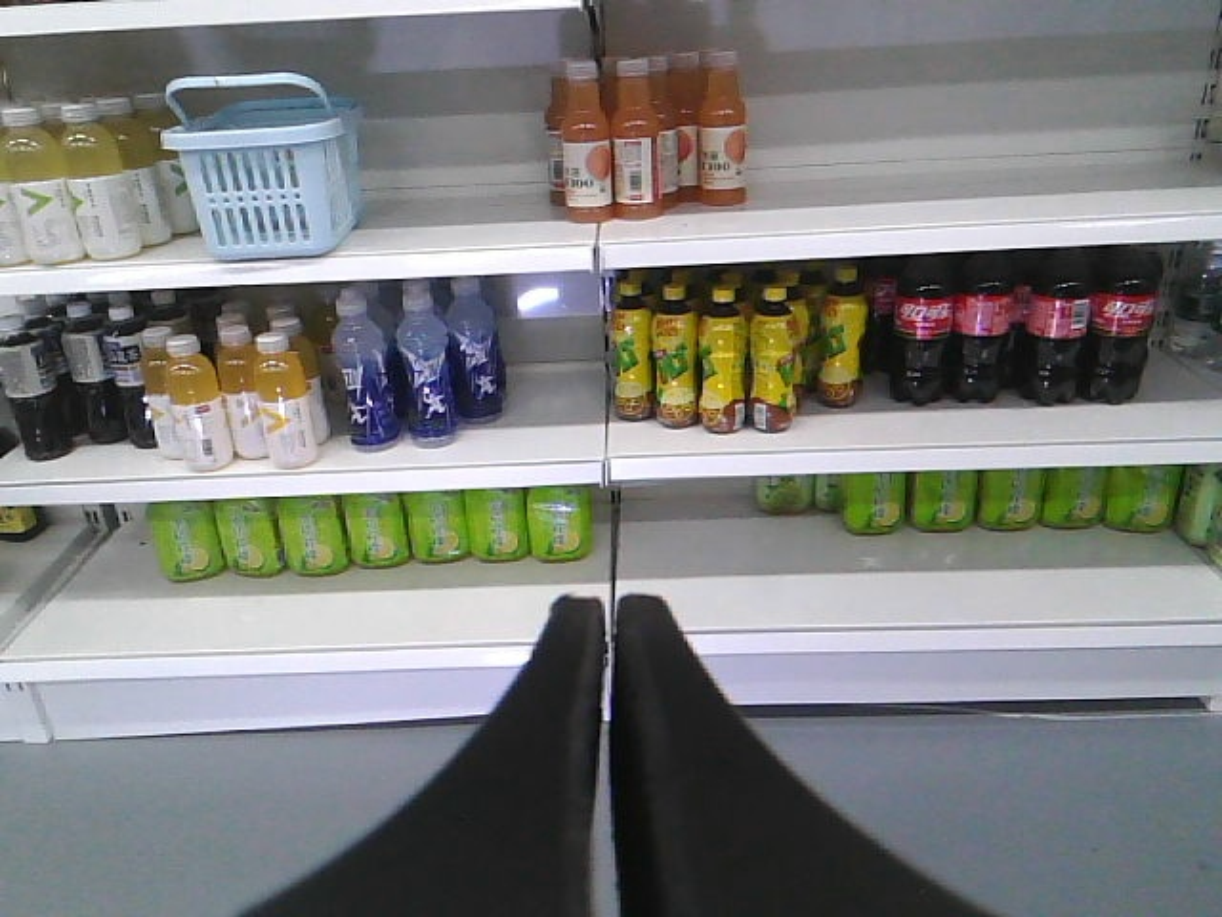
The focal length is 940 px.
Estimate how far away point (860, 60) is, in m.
1.386
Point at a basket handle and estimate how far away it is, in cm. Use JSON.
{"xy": [239, 81], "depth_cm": 107.0}
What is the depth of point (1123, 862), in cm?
115.3
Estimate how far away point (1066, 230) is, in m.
1.134
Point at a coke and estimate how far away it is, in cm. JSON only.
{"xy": [923, 295], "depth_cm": 131.6}
